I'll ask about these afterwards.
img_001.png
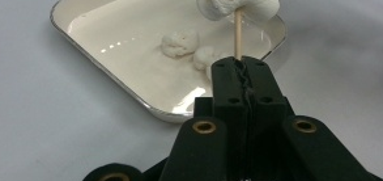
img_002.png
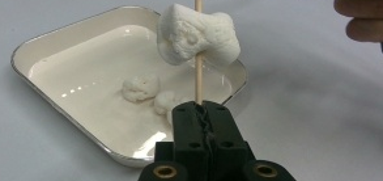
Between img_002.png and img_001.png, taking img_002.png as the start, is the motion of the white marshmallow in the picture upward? yes
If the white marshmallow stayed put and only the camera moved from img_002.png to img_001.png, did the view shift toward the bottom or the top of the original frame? the bottom
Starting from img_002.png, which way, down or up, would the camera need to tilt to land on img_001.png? down
